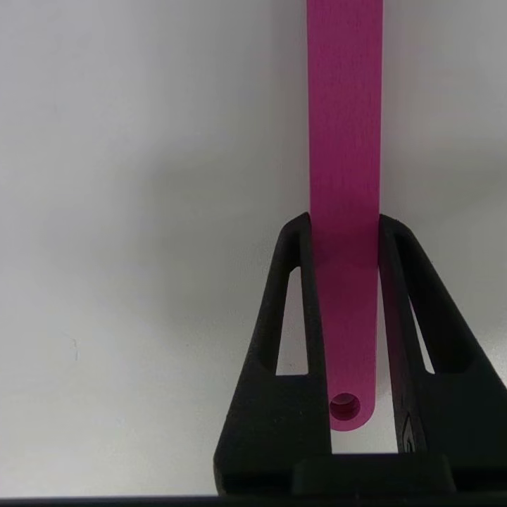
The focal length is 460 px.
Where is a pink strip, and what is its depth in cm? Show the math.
Position in the image: (347, 293)
Endpoints: (310, 215), (378, 215)
Apparent span = 378 - 310 = 68 px
Physical span ≈ 1.6 cm
Distance = focal length * physical span / apparent span = 460 * 1.6 / 68 = 10.8 cm
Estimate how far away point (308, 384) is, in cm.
7.7
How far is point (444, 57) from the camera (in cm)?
11.7
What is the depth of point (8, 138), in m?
0.125
